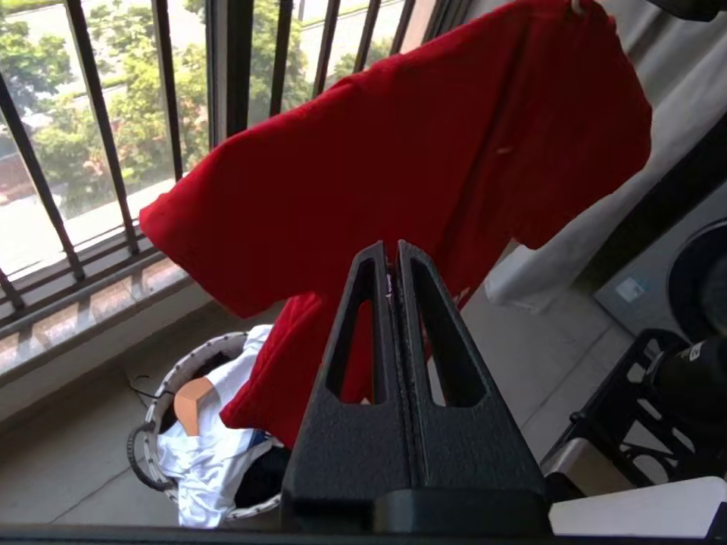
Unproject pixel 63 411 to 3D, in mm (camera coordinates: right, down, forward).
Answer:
(-808, 374, 1285)

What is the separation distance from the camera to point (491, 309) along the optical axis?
168.6cm

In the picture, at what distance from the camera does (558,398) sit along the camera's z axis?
1603mm

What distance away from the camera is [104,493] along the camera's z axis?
1227mm

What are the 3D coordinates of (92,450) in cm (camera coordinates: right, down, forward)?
(-71.6, 47.0, 126.2)

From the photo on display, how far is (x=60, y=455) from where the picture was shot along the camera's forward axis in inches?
48.56

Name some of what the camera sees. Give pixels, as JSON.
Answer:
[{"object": "basket", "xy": [164, 402]}]

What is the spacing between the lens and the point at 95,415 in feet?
4.277

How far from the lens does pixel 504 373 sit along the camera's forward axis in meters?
1.584

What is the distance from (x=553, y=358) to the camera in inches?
65.84

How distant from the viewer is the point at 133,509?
122.9cm
